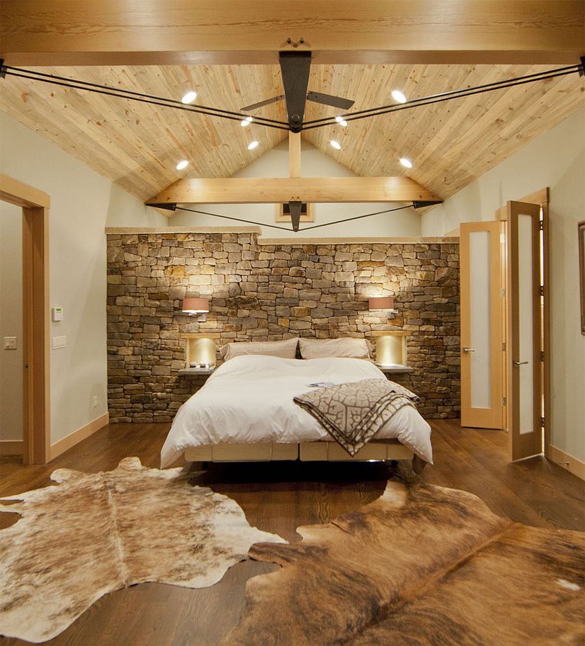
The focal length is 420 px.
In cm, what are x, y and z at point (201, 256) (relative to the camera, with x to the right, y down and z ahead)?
(-116, -85, 541)

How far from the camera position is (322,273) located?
215 inches

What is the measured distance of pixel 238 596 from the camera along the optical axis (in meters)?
1.99

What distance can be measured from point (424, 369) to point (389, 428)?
92.4 inches

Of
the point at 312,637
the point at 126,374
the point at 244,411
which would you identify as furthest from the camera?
the point at 126,374

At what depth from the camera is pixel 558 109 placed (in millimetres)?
3441

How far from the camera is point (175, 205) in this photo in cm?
607

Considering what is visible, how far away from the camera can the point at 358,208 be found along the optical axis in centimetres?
758

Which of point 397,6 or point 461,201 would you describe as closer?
point 397,6

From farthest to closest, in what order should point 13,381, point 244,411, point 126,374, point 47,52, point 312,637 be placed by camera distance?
1. point 126,374
2. point 13,381
3. point 244,411
4. point 47,52
5. point 312,637

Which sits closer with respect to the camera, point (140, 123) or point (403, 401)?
point (403, 401)

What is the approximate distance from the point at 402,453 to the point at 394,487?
0.90ft

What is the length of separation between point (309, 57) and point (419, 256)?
11.9 feet

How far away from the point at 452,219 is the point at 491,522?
4454 millimetres

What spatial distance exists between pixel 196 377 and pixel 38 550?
9.75 ft

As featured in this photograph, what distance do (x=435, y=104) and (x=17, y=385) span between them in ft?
15.9

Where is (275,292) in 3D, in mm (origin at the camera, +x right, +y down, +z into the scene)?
(-212, -396, 5438)

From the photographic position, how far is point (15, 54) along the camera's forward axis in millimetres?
2232

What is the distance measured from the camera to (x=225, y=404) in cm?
335

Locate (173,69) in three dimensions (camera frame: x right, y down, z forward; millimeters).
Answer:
(-1089, -2325, 3898)

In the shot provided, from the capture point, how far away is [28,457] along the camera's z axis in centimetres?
378

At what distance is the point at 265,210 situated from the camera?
768cm

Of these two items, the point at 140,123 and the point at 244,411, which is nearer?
the point at 244,411
